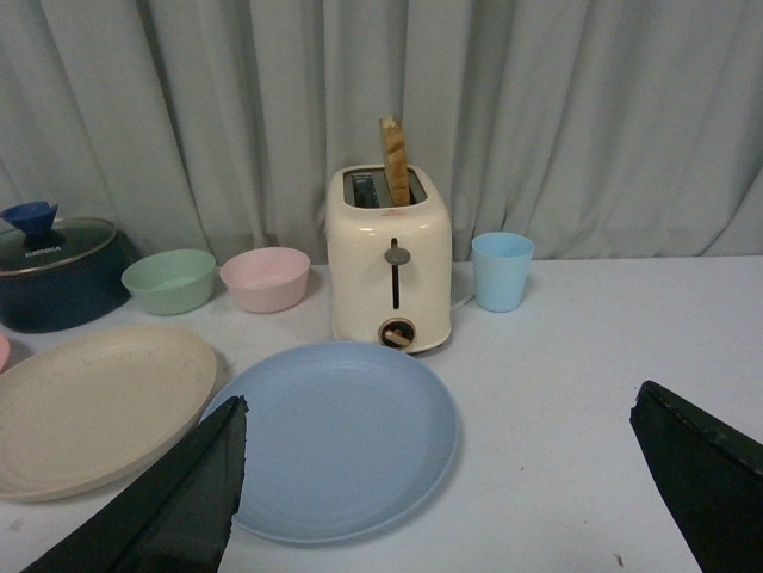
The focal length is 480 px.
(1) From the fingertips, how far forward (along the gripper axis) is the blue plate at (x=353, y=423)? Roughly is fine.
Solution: 243 mm ahead.
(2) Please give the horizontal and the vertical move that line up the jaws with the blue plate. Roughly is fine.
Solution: Translate 35 mm to the left and 255 mm down.
